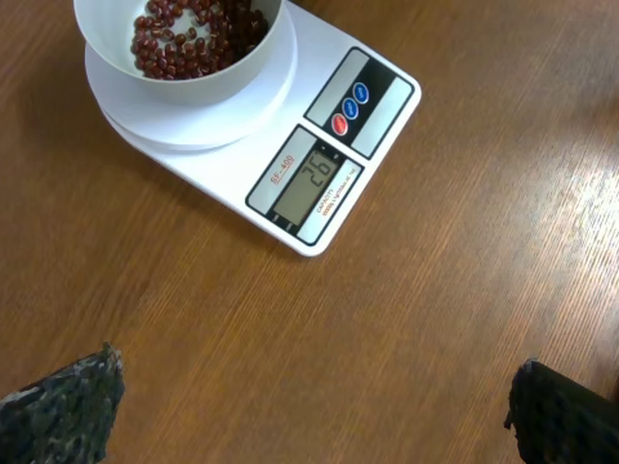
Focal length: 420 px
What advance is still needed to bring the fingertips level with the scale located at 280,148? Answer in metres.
0.212 metres forward.
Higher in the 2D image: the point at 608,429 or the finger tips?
The finger tips are higher in the 2D image.
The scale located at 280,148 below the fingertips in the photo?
No.
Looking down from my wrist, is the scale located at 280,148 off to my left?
yes
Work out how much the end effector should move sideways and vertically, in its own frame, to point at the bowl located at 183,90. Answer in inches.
It's 3.2 inches to the left and 1.6 inches up.
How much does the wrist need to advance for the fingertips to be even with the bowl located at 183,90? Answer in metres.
0.185 metres in the pointing direction.
